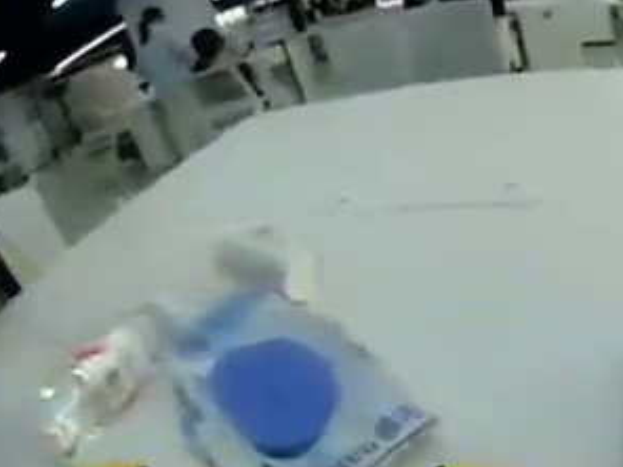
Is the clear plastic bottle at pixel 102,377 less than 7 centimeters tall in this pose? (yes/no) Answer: yes
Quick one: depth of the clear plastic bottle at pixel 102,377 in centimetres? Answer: 31.7 centimeters
